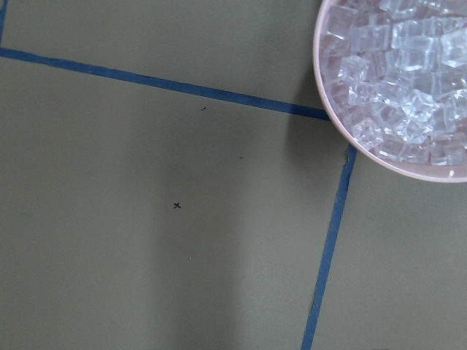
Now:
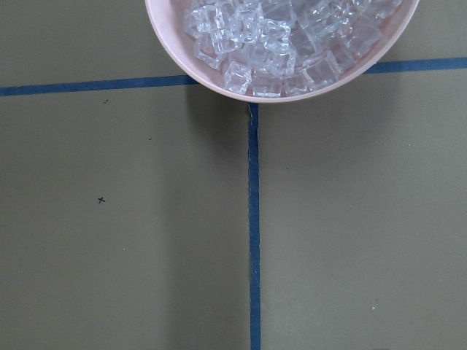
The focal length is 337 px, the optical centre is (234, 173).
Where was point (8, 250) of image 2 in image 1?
[65, 234]
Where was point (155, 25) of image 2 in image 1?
[317, 73]
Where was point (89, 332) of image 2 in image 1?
[137, 330]
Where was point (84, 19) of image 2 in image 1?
[197, 17]
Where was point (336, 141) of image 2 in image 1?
[421, 203]
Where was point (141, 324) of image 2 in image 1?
[193, 332]
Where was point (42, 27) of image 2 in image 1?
[149, 12]
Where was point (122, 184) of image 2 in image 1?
[202, 195]
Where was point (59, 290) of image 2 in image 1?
[113, 284]
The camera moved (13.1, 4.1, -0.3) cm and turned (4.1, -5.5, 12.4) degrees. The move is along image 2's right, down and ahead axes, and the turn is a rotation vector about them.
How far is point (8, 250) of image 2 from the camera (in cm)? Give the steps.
In image 1: (65, 234)
Lens distortion: small
Without the rotation = (65, 234) rotated by (-4.1, 5.5, -12.4) degrees = (120, 287)
Disparity in x = 120 - 8 = 112 px
Pixels from centre = 120 - 234 = -114 px
Depth = (focal length * move right - pixels from centre * move ahead) / disparity = (337 * 13.1 - (-114) * (-0.3)) / 112 = (4414.7 - 34.2) / 112 = 4380.5 / 112 = 39.1 cm
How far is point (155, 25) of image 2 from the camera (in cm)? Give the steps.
In image 1: (317, 73)
Lens distortion: small
Without the rotation = (317, 73) rotated by (-4.1, 5.5, -12.4) degrees = (329, 77)
Disparity in x = 329 - 155 = 174 px
Pixels from centre = 329 - 234 = 95 px
Depth = (focal length * move right - pixels from centre * move ahead) / disparity = (337 * 13.1 - 95 * (-0.3)) / 174 = (4414.7 - (-28.5)) / 174 = 4443.2 / 174 = 25.5 cm
